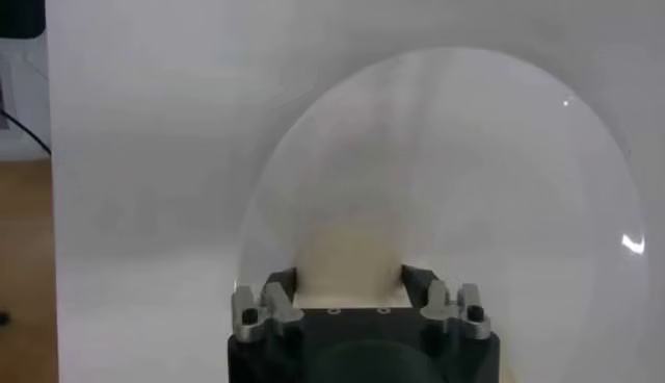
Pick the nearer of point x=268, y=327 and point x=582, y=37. Point x=268, y=327
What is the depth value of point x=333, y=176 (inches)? About 9.4 inches
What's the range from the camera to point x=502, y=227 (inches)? About 10.4 inches
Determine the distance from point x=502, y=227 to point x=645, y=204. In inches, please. About 5.3 inches
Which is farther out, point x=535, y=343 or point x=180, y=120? Point x=535, y=343
